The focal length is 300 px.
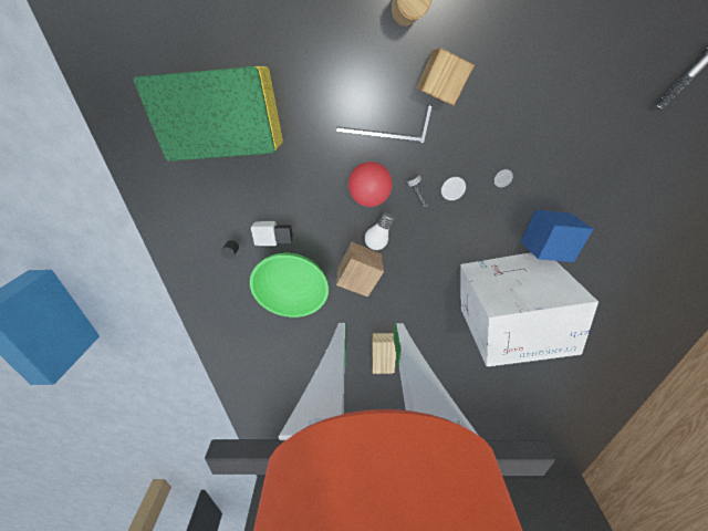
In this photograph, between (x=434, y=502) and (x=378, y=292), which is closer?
(x=434, y=502)

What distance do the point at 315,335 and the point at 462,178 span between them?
29.0 cm

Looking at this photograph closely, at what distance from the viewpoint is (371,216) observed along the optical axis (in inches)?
13.27

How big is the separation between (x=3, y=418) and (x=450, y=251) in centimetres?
287.6

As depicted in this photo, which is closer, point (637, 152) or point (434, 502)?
point (434, 502)

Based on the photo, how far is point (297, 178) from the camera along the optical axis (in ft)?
1.028

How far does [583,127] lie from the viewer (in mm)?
287

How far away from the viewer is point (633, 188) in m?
0.320

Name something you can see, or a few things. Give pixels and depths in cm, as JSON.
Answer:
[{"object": "coin", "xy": [453, 188], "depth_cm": 31.7}, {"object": "block", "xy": [360, 269], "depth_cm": 32.9}, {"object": "bolt", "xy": [414, 183], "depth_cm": 30.2}, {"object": "hex key", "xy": [392, 135], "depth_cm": 28.6}, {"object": "plug", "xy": [271, 233], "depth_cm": 33.1}, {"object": "bulb", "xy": [379, 232], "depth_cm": 32.4}]

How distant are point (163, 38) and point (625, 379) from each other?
0.766 meters

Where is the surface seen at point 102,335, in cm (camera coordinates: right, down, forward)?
(-121.2, 33.8, 144.1)

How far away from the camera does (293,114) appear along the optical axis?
0.280m

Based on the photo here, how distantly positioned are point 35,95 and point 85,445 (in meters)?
2.238

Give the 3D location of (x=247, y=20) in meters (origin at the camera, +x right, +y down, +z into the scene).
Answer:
(-0.086, -0.198, 0.242)

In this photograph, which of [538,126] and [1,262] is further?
[1,262]

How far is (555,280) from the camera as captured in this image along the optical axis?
31.6cm

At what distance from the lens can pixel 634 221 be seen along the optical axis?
34.1 centimetres

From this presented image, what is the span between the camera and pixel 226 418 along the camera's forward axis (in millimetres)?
1843
